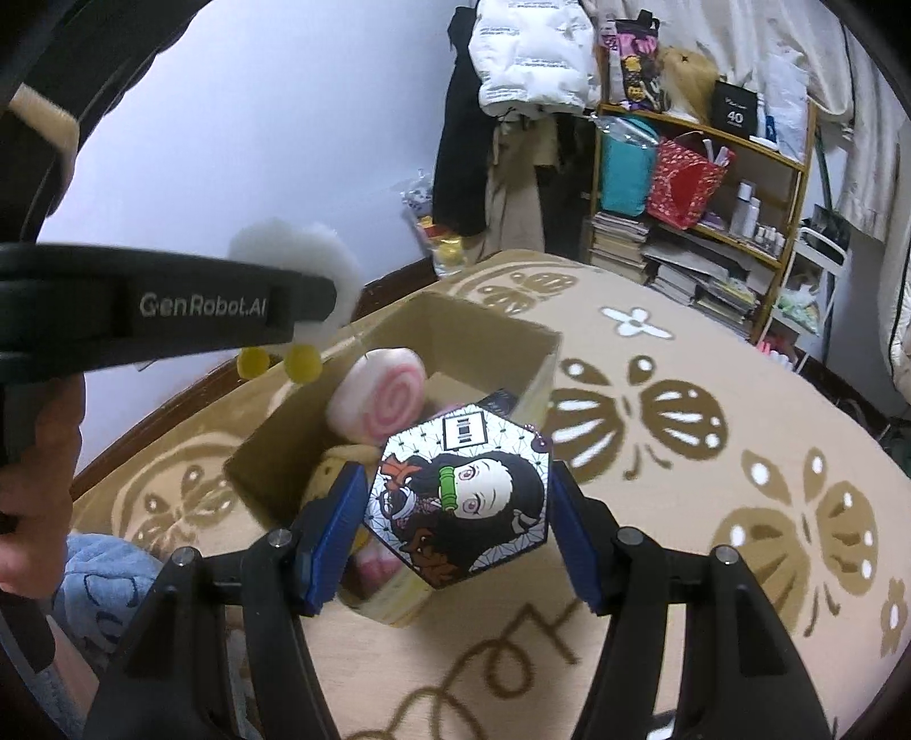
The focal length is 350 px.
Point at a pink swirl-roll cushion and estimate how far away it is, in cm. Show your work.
Position in the image: (377, 402)
Endpoints: (350, 441), (414, 352)
Size in the image = sqrt((414 - 350)^2 + (441 - 352)^2) = 110 px
Physical size: about 8.4 cm
Depth = focal length * physical size / size in the image = 350 * 8.4 / 110 = 26.7 cm
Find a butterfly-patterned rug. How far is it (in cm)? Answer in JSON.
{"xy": [704, 445], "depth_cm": 30.3}
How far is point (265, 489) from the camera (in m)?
0.239
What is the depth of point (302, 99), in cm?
75.8
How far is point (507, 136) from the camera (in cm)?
91.5
